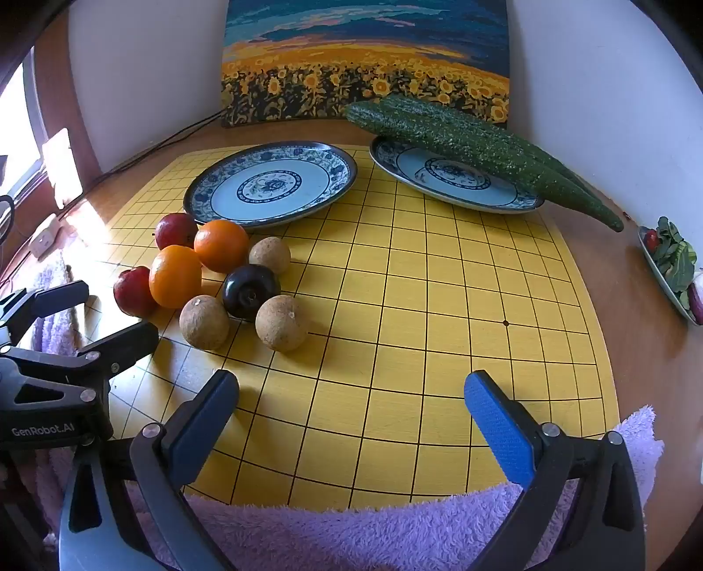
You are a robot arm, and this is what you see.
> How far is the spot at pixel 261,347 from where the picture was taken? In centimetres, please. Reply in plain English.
From the lens, the spot at pixel 261,347 is about 12.3 cm away.
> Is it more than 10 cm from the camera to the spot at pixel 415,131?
yep
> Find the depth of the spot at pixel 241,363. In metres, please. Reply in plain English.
The depth of the spot at pixel 241,363 is 0.118 m.
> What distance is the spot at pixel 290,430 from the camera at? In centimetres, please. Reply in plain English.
The spot at pixel 290,430 is at a depth of 10.0 cm.
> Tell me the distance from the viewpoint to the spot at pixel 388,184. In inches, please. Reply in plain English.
The z-distance from the camera to the spot at pixel 388,184 is 8.5 in.
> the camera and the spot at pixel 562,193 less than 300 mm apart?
yep
